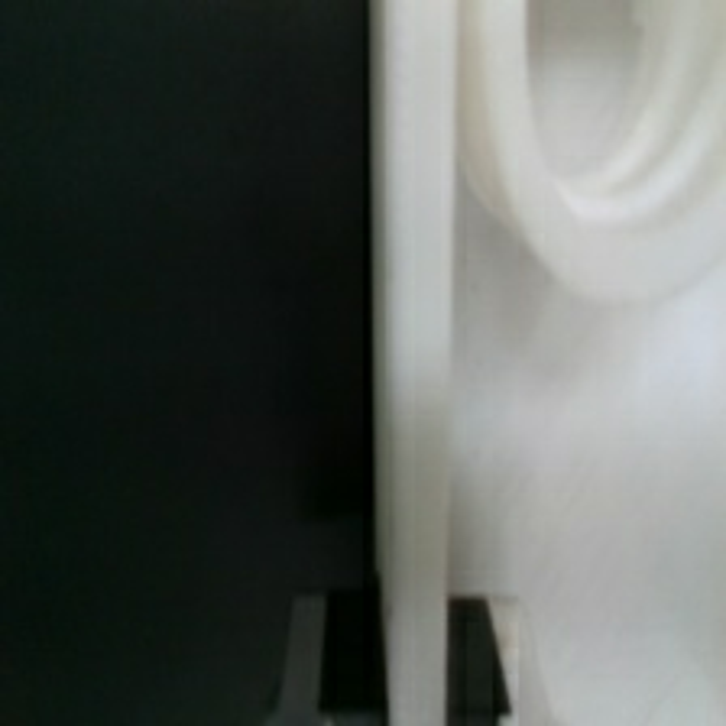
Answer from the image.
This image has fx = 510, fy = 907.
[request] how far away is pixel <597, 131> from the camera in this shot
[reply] Roughly 7.6 cm.
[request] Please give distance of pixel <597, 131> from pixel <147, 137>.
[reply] Roughly 6.6 cm.
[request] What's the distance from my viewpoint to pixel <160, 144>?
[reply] Roughly 7.5 cm.
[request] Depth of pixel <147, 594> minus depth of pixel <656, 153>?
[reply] Roughly 2.5 cm.
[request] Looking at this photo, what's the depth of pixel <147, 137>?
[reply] Roughly 7.5 cm.
